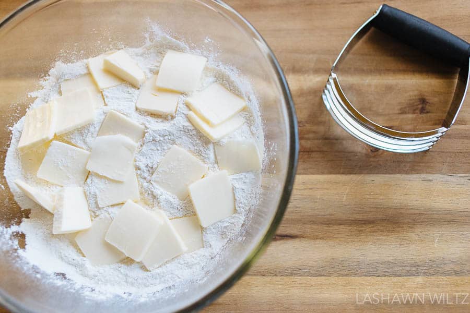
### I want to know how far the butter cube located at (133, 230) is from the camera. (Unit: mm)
432 mm.

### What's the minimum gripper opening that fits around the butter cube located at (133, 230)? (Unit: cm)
3 cm.

